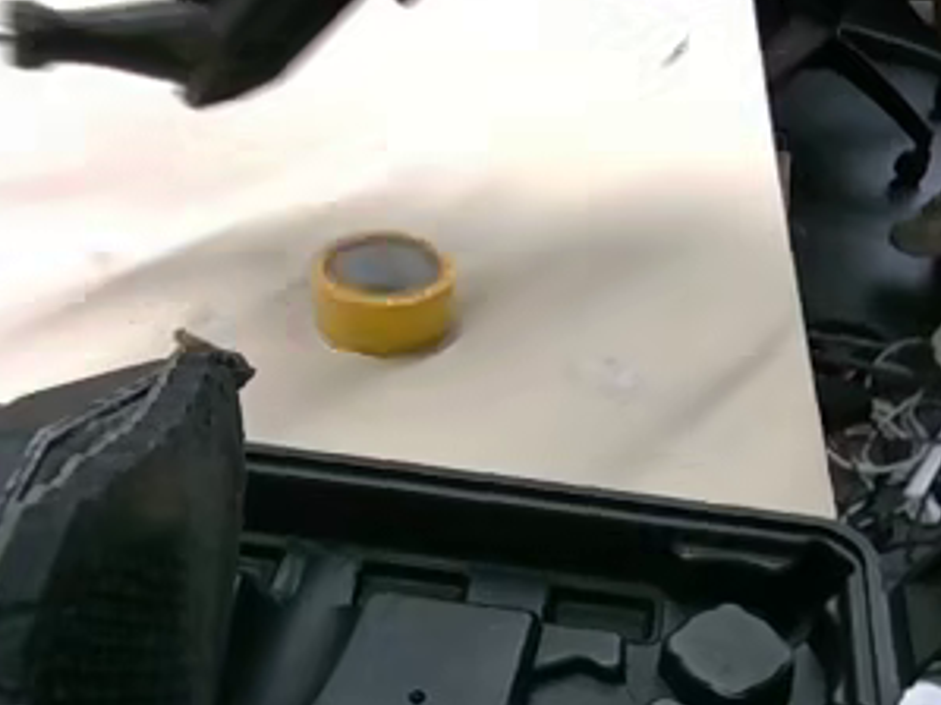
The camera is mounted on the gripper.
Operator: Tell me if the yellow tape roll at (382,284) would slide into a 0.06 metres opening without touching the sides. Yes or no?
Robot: yes
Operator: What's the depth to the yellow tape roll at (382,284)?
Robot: 39.9 centimetres, roughly.
